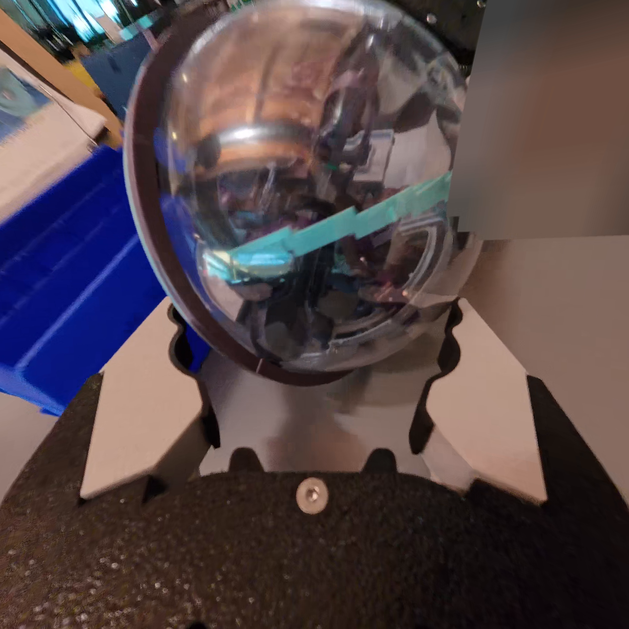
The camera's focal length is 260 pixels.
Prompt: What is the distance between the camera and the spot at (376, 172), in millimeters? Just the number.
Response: 91

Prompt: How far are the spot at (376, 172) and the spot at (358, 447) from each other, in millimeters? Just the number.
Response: 137

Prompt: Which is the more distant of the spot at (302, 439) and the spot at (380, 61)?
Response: spot at (302, 439)

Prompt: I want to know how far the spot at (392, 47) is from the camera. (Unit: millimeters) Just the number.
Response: 94

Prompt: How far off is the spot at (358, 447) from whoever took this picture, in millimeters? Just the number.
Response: 150

